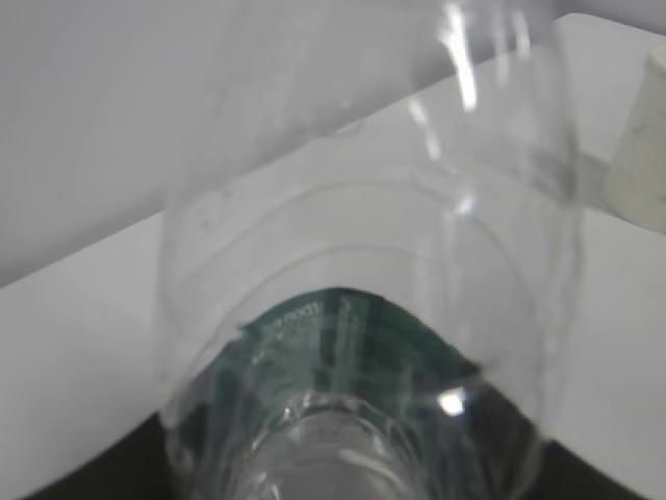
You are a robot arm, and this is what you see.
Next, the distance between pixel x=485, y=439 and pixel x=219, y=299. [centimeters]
16.4 centimeters
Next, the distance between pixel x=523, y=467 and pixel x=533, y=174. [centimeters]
31.3 centimeters
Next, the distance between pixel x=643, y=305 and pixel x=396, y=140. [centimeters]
19.6 centimeters
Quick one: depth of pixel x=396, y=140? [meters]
0.381 meters
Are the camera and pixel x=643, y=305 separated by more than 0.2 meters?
yes
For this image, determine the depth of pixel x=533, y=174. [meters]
0.356 meters
